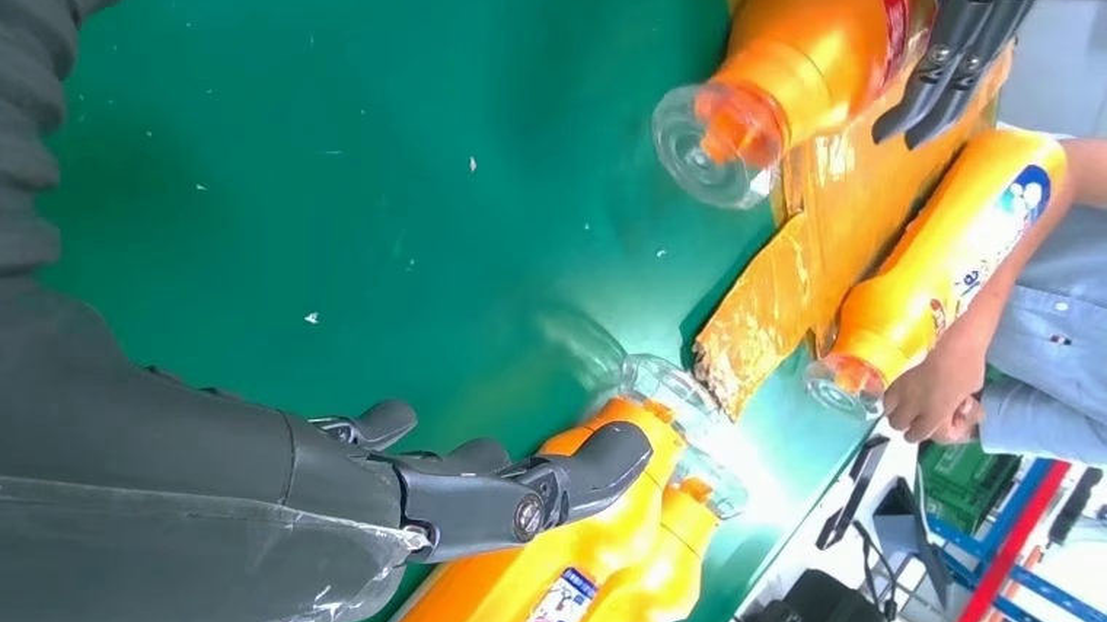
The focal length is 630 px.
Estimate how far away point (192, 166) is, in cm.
20.5
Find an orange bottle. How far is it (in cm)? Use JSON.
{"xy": [830, 21], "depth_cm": 29.4}
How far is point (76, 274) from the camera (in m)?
0.20
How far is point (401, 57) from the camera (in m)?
0.23
